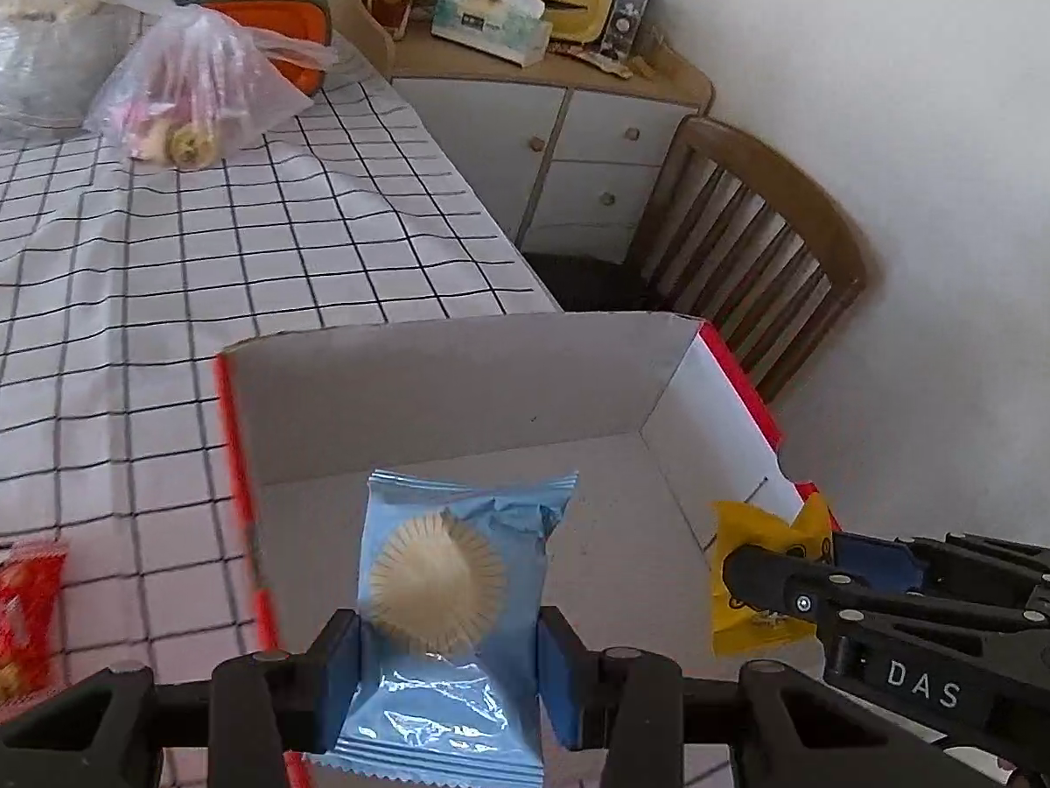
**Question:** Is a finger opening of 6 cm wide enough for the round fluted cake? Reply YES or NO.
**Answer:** YES

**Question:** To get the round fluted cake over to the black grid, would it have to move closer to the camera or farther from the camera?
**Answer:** farther

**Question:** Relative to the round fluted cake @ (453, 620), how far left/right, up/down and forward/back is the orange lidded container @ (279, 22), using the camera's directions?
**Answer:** left: 17.4 cm, then up: 49.1 cm, then forward: 41.0 cm

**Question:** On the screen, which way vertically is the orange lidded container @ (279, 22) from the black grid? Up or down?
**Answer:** up

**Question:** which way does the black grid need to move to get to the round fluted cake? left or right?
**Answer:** right

